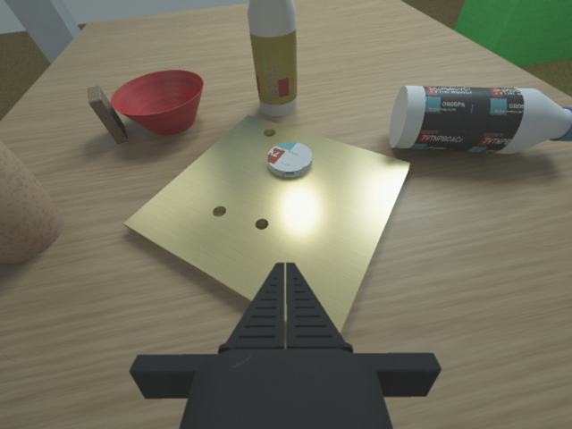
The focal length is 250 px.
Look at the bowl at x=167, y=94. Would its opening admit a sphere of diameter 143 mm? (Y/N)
N

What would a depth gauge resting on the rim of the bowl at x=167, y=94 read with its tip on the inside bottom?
39 mm

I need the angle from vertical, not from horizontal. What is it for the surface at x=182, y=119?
30 deg

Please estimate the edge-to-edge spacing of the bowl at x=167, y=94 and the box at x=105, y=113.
4 mm

